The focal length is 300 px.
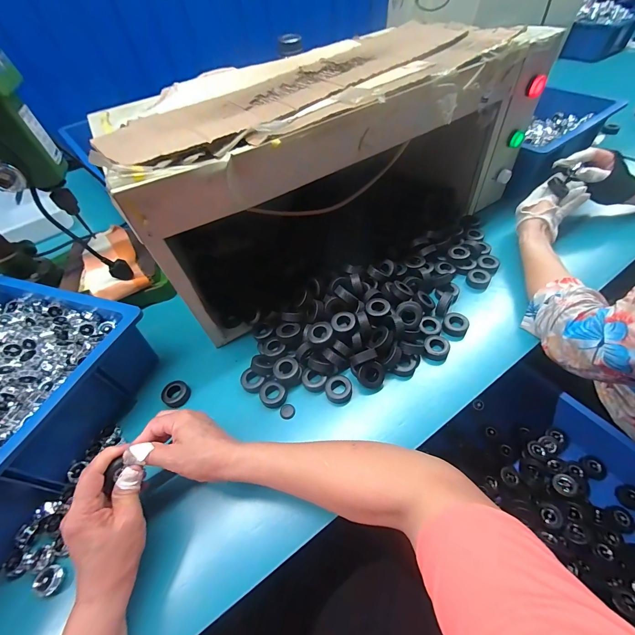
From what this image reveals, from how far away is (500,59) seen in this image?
1.461ft

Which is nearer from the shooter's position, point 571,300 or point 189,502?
point 189,502

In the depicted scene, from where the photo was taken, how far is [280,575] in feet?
1.46

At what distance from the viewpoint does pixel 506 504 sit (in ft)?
1.79

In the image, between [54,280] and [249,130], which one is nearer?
[249,130]

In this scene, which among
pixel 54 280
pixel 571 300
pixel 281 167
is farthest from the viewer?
pixel 54 280

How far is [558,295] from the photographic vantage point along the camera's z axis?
42.8cm

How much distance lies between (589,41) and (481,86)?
178.7cm

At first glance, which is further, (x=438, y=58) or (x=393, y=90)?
(x=438, y=58)

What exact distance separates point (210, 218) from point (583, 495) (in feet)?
2.50

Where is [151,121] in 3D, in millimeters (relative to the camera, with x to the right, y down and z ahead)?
(-223, -264, 405)

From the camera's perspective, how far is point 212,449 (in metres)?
0.33

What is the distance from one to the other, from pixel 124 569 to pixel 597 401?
0.78 m

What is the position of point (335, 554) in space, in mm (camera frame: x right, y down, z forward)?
(26, 335, 426)

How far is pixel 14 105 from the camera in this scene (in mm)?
419

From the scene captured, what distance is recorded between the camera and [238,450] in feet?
1.08

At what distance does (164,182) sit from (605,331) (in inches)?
21.09

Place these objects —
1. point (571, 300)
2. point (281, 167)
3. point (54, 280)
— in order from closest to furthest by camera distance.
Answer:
point (281, 167) → point (571, 300) → point (54, 280)

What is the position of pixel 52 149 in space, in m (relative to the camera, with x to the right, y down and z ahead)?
(-0.416, -0.264, 0.474)

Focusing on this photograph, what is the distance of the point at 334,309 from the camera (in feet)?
1.55

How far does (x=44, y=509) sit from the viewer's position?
1.213 feet

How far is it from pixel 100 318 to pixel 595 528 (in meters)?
0.89

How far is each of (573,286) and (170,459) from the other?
57.3 centimetres
